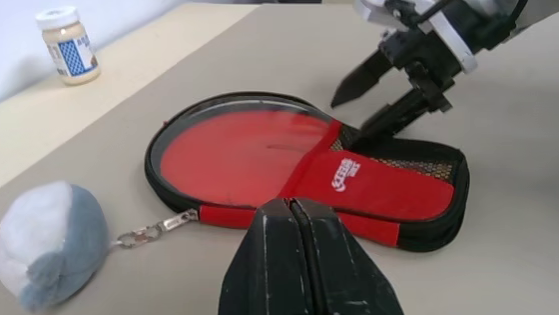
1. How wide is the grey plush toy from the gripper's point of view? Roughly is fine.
0.08 m
